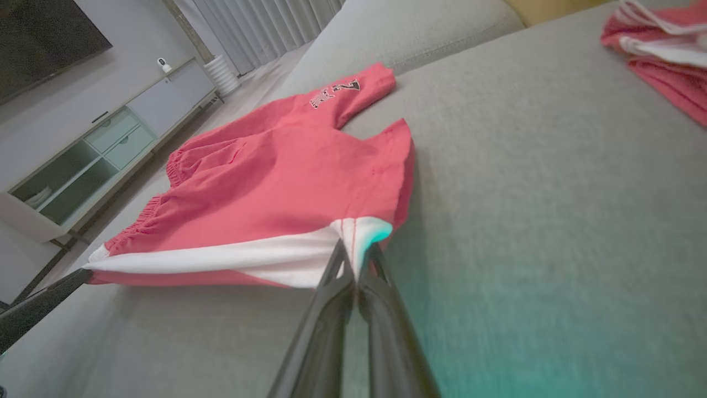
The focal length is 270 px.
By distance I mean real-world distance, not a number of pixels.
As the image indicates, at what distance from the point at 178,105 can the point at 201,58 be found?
3.162 feet

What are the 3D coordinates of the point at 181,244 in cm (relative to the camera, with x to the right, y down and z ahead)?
(-14.6, 1.9, 23.0)

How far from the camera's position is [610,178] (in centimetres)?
12.3

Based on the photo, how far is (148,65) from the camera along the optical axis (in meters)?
2.580

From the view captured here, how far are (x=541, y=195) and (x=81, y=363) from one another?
37.3cm

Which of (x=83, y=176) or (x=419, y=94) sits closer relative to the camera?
(x=419, y=94)

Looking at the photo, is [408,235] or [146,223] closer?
[408,235]

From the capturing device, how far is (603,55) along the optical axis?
0.598 feet

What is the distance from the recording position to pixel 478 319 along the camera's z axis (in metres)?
0.113

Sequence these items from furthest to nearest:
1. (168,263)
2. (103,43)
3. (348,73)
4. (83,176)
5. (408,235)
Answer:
(103,43)
(83,176)
(348,73)
(168,263)
(408,235)

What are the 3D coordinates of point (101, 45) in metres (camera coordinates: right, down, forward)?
(-2.112, -1.471, 2.152)

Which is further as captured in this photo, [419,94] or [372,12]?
[372,12]

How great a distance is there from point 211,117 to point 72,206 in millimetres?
1404

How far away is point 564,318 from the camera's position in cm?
10.0

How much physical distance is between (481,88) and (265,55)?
13.764 feet

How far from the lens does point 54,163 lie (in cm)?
169.0

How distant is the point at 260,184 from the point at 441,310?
0.600 feet

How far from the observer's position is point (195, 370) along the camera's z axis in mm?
164

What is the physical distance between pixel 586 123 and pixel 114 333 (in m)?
0.380

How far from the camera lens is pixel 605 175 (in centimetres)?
12.5

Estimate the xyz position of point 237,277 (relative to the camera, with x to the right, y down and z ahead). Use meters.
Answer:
(-0.071, 0.034, 0.167)

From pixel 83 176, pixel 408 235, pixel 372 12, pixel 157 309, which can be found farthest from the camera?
pixel 83 176

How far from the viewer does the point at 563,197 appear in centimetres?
12.8
